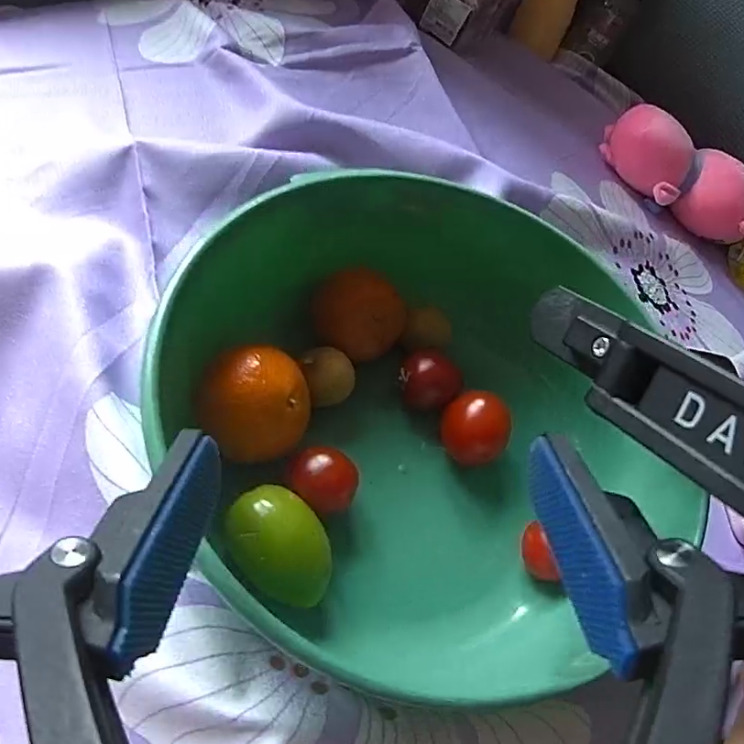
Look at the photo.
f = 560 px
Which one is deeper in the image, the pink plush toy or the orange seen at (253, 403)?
pink plush toy
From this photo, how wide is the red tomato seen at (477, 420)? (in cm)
3.0
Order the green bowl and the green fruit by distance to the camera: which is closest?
green fruit
